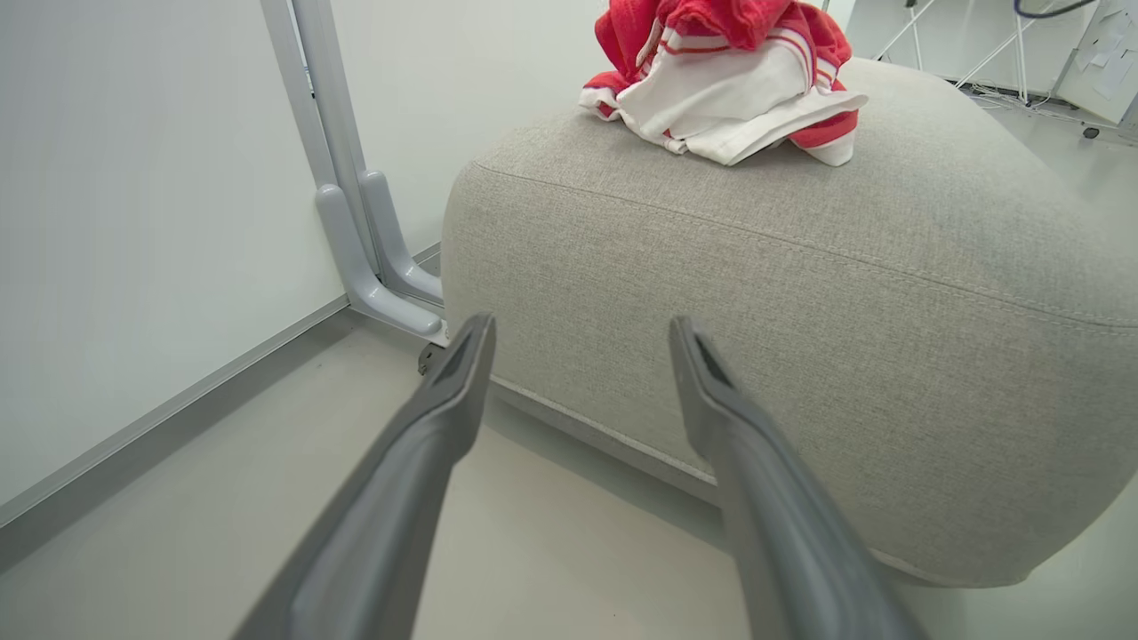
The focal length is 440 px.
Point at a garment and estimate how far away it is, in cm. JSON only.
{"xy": [721, 85], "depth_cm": 29.1}
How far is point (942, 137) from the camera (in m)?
0.356
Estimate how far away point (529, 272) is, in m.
0.351
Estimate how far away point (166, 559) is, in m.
0.382
